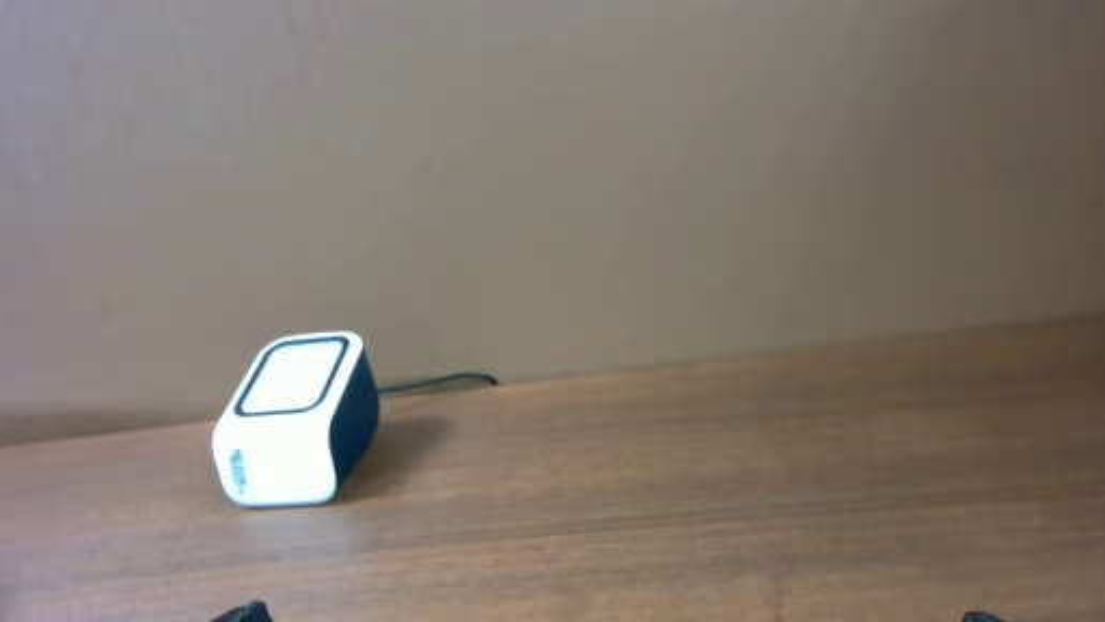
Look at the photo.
The white barcode scanner — how wide is it in reality?
A: 9.0 inches
B: 4.5 inches
B
From the camera, how far is the white barcode scanner?
A: 9.3 inches
B: 19.0 inches
B
